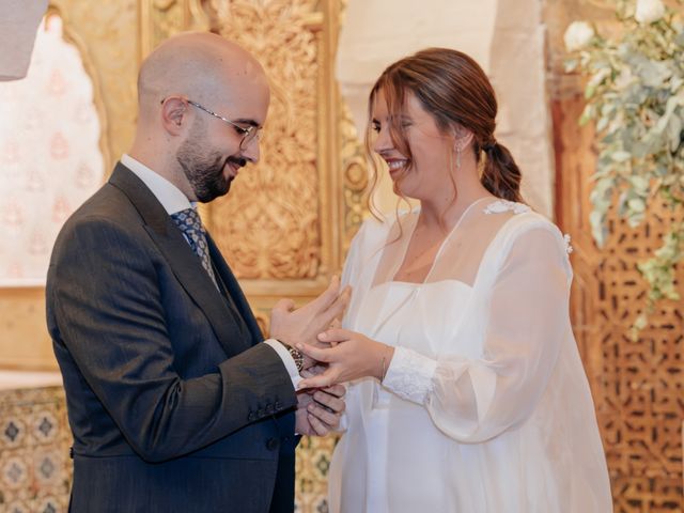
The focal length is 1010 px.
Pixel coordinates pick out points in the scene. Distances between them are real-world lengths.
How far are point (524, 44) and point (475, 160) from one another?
1.76m

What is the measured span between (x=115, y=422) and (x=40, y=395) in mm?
2812

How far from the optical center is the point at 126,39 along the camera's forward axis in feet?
18.4

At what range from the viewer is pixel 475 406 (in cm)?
243

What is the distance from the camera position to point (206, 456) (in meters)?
2.16

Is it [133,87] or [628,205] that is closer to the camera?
[628,205]

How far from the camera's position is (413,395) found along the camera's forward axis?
2.48m

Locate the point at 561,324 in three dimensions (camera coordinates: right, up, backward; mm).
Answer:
(544, -168, -2510)

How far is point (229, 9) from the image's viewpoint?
516 centimetres

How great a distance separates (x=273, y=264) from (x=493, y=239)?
8.78ft

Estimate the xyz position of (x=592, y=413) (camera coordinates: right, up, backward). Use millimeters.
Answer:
(649, -405, -2623)

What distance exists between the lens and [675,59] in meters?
2.95

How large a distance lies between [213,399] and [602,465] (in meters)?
1.14

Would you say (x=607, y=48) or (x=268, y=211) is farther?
(x=268, y=211)

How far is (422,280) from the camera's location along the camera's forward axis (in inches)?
106

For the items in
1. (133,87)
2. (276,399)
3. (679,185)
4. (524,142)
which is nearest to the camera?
(276,399)

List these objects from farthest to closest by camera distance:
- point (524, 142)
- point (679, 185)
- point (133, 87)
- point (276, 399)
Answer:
point (133, 87)
point (524, 142)
point (679, 185)
point (276, 399)

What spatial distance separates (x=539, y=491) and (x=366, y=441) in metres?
0.46

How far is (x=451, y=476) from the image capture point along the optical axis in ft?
8.29

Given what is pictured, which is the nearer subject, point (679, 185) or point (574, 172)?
point (679, 185)

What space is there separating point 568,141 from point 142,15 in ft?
7.87

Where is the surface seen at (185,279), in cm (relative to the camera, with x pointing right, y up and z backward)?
(-33, -5, -215)

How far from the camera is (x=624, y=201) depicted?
10.4 feet
